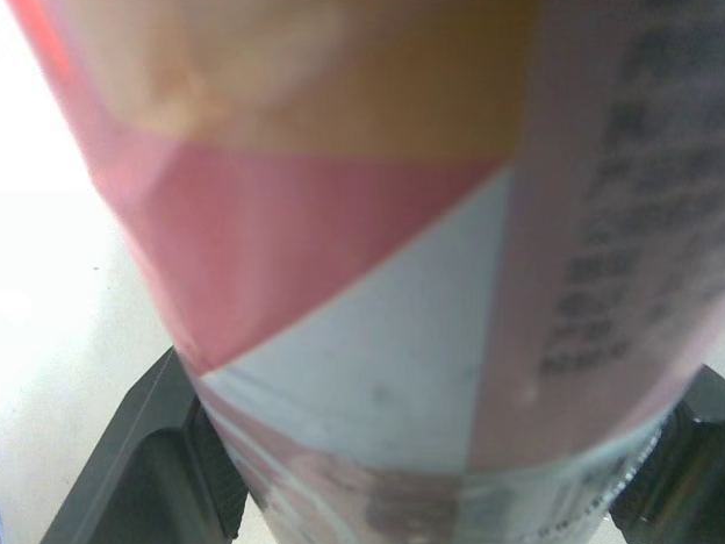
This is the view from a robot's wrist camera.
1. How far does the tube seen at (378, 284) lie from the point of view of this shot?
~1.8in
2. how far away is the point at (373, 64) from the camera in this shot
~1.5in
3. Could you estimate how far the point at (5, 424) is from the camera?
~5.6in
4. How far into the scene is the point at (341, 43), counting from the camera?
~1.5in
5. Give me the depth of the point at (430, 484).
~2.2in
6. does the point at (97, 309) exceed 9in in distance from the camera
nope
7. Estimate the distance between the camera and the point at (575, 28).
~1.5in
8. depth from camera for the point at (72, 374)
~5.5in
